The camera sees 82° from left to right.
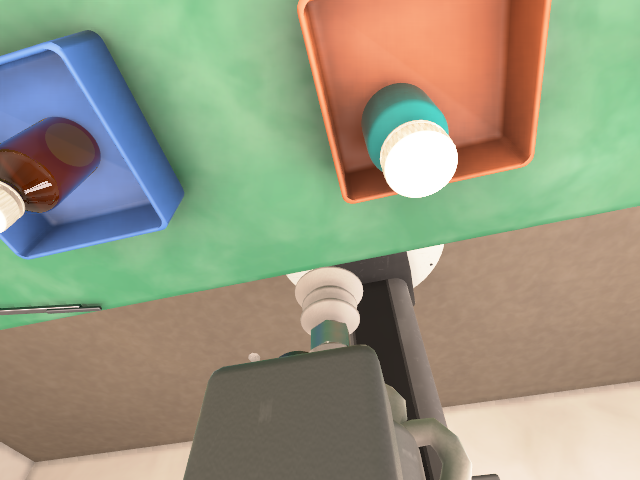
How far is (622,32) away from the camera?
187 mm

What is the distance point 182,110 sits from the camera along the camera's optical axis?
0.208 meters

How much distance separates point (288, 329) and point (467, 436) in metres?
1.055

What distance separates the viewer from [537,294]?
55.59 inches

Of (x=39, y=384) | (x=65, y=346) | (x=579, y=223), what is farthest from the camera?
(x=39, y=384)

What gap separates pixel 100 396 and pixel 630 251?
235.3 cm

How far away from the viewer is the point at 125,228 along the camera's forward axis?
21.9 centimetres

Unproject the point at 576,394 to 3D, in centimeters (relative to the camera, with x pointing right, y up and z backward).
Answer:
(126.1, -75.9, -180.2)

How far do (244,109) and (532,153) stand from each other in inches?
6.11

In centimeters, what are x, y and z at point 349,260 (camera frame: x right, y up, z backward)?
(2.2, -1.6, -27.8)

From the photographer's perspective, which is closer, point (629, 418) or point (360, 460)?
point (360, 460)

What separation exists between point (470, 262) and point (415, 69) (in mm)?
1231

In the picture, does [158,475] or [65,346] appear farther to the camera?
[158,475]

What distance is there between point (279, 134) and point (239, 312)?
1320mm

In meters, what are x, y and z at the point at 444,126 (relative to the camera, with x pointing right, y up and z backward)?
(0.059, 0.053, -0.172)

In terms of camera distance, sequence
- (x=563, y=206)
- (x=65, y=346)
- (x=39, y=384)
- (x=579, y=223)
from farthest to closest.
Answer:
(x=39, y=384) → (x=65, y=346) → (x=579, y=223) → (x=563, y=206)

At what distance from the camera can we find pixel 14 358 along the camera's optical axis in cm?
161.8

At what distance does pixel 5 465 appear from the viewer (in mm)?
2081

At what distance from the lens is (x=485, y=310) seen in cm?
146.4

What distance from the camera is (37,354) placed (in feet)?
5.258

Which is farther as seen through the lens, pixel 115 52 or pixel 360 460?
pixel 115 52

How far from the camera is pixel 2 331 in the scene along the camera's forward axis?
1.508m
